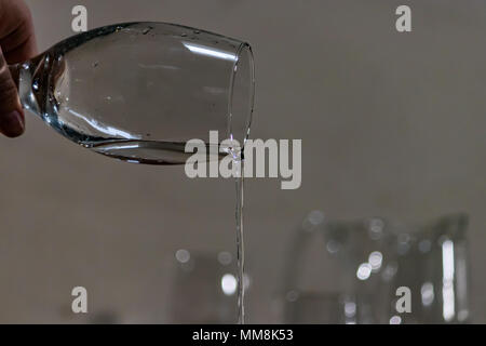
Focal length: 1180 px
Operator: I'd like the distance from the camera to the wine glass at (x=142, y=89). Tell me briefly.
Robot: The camera is 55.5 cm from the wine glass at (x=142, y=89).
Operator: How far from the wine glass at (x=142, y=89) is point (x=113, y=111)? Tell me briefly.
Robot: They're about 1.7 cm apart.
Operator: What's the z-distance of point (x=38, y=63) from the camera? Tell me briefly.
Robot: It's about 57.0 cm away.
Operator: What depth would a depth sensor at the camera report for point (x=113, y=111)? Tell me briefly.
Robot: It's 55.6 cm away.
